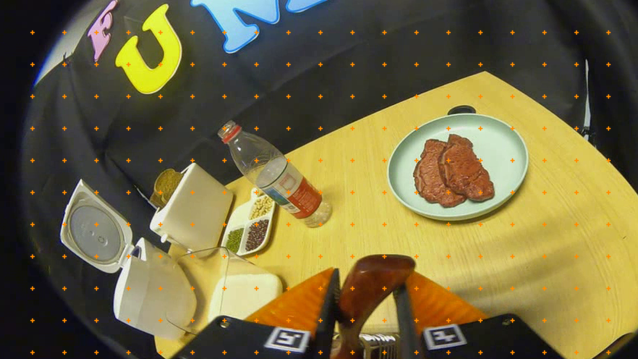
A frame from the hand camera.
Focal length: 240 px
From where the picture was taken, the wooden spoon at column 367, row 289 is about 10 cm away.
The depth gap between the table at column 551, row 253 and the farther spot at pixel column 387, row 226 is 18 cm.
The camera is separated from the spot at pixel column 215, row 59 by 58 cm.
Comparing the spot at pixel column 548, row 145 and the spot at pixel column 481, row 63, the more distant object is the spot at pixel column 481, row 63.
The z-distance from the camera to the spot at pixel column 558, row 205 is 17 cm.
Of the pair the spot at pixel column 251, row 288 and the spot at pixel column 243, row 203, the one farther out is the spot at pixel column 243, row 203.
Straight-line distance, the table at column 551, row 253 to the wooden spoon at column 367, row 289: 23 cm.
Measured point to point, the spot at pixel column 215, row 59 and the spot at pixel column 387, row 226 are 69 cm apart.
